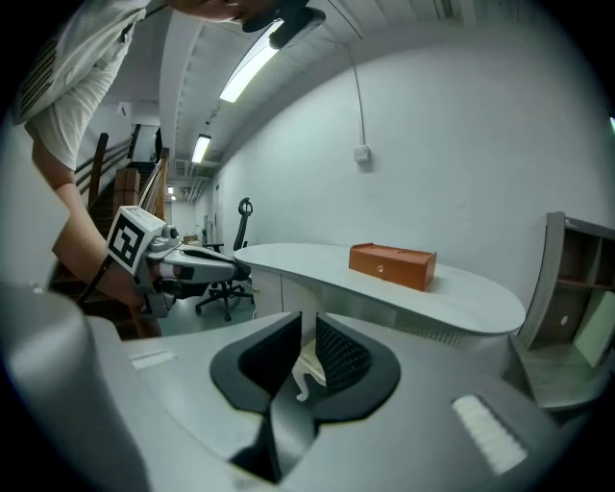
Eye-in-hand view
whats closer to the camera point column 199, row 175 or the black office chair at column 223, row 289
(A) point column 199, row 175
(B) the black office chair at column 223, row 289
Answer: (B) the black office chair at column 223, row 289
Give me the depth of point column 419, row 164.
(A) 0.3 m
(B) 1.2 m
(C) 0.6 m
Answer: (C) 0.6 m
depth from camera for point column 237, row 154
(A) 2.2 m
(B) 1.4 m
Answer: (A) 2.2 m
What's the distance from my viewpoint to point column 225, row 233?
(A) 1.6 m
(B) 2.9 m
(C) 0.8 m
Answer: (B) 2.9 m
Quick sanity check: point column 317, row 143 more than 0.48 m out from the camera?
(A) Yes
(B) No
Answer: (A) Yes
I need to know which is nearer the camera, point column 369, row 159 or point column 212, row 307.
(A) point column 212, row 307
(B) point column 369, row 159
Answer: (B) point column 369, row 159
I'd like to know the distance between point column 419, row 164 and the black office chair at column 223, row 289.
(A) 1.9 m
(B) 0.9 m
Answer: (A) 1.9 m
